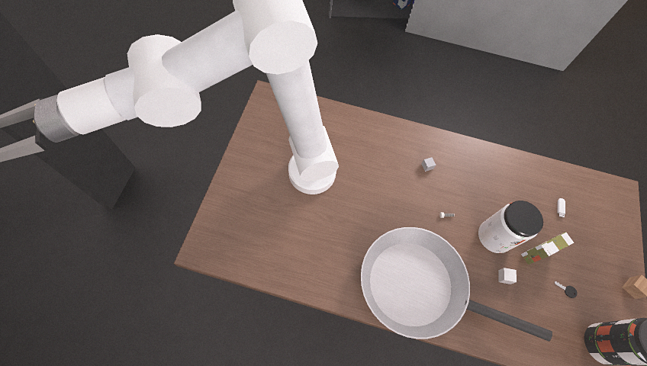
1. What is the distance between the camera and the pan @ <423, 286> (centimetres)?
87.0
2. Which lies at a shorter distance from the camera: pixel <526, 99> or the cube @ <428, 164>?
cube @ <428, 164>
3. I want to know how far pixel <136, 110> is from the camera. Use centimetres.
54.0
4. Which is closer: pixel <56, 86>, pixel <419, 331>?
pixel <419, 331>
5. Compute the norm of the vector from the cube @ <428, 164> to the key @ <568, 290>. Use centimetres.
42.9
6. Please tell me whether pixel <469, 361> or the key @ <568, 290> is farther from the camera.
pixel <469, 361>
